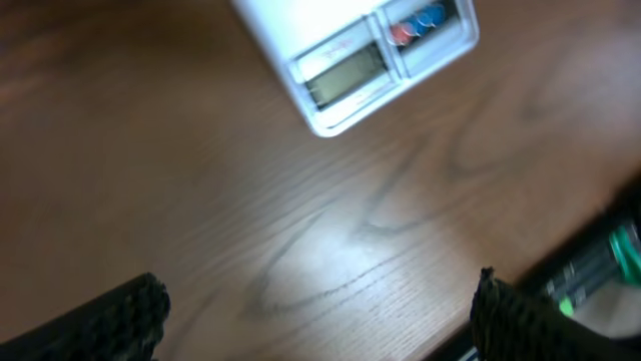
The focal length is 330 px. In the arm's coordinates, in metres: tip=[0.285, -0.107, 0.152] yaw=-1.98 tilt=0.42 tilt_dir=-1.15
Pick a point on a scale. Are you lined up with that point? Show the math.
Scale: pixel (353, 49)
Where the gripper would land: (260, 193)
Gap right in the picture ~ 0.063 m
Gap up in the picture ~ 0.105 m
Picture right, in the arm's axes = (cos(yaw), sin(yaw)) = (cos(-1.98), sin(-1.98)) = (-0.398, -0.917)
Picture up, in the arm's axes = (-sin(yaw), cos(yaw)) = (0.917, -0.398)
Move = gap right * picture right + gap up * picture up = 0.063 * (-0.398, -0.917) + 0.105 * (0.917, -0.398) = (0.071, -0.100) m
Target = tip + move = (0.285, -0.107) + (0.071, -0.100) = (0.356, -0.207) m
Length of the move = sqrt(0.071**2 + (-0.100)**2) = 0.123 m
Lined up (within 0.02 m)? 0.123 >= 0.02, so no
